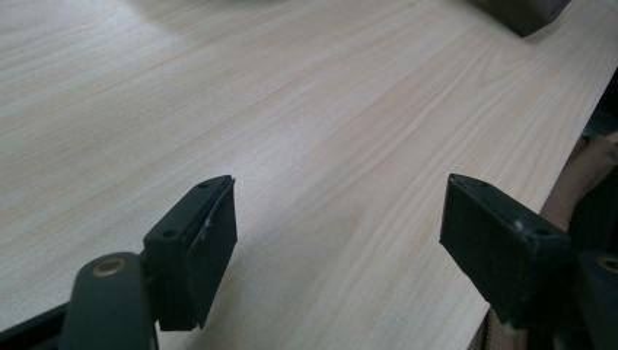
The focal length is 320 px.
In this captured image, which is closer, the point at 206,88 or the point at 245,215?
the point at 245,215

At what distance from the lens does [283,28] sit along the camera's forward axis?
191 millimetres

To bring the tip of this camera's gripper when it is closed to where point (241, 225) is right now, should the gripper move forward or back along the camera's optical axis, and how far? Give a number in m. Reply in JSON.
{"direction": "forward", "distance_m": 0.018}

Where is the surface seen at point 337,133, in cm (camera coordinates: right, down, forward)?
(1.5, -2.2, 16.5)

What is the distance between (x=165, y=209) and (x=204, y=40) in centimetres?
9.8

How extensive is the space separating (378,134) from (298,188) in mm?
57

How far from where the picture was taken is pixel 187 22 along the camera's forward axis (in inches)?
6.85

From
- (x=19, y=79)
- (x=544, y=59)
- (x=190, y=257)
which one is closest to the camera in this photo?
(x=190, y=257)

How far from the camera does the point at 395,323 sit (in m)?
0.129

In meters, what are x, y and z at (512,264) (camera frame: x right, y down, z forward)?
(0.045, 0.020, 0.070)

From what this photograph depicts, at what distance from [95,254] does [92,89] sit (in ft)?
0.249

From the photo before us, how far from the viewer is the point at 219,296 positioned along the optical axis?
118mm

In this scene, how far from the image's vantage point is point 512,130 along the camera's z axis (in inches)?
7.90

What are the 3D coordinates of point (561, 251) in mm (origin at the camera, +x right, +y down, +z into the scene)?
(52, 16, 64)

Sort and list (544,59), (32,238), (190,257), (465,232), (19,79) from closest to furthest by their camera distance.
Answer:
(190,257) → (465,232) → (32,238) → (19,79) → (544,59)

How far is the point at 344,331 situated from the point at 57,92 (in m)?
0.158

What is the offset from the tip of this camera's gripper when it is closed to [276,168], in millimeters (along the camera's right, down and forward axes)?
(-25, -11, 34)

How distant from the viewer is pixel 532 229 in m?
0.067

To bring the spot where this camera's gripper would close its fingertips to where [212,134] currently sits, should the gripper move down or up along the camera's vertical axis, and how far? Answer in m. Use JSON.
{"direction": "up", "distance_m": 0.026}

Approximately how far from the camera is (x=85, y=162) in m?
0.127

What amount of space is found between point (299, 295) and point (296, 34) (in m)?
0.149

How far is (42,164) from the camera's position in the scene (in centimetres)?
12.3

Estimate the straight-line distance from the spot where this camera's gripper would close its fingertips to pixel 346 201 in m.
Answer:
0.036

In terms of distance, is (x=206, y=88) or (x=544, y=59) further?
(x=544, y=59)

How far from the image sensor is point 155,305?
0.218 ft

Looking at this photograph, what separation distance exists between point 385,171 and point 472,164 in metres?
0.057

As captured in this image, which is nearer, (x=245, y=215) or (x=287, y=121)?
(x=245, y=215)
